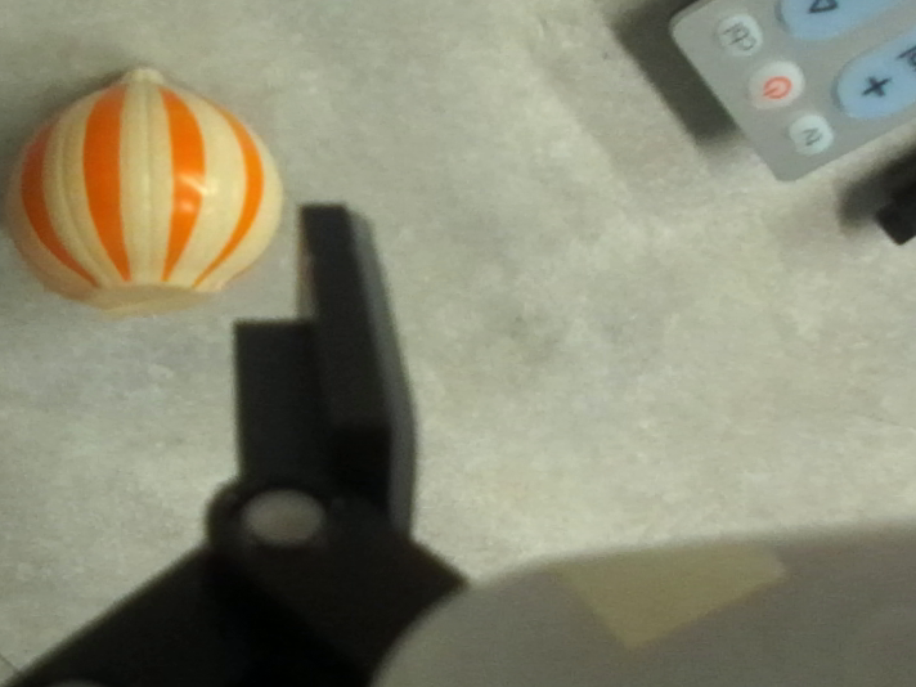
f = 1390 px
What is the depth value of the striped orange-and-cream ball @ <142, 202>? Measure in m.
approx. 0.256m
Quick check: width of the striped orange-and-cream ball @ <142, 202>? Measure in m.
approx. 0.049m
